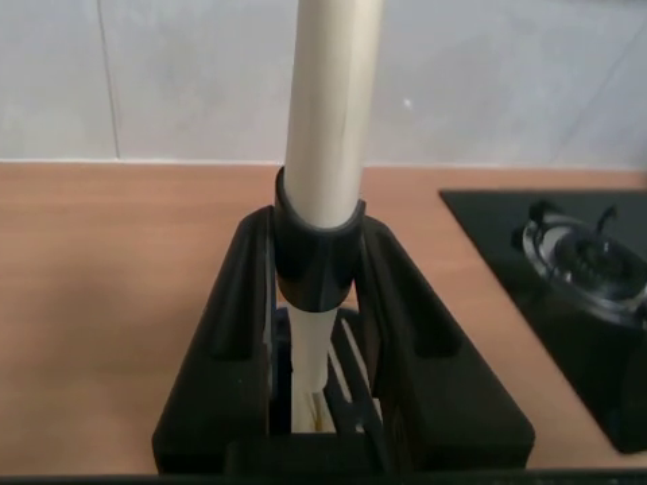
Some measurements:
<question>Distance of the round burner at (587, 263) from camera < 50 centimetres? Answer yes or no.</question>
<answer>No.</answer>
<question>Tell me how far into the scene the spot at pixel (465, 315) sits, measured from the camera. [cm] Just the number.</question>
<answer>52.9</answer>
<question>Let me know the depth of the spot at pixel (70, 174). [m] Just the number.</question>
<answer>0.543</answer>
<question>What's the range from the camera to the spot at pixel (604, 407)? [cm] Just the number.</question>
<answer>48.3</answer>
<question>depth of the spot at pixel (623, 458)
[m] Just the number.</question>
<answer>0.430</answer>
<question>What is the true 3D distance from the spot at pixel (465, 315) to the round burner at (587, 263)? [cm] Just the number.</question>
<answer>22.3</answer>
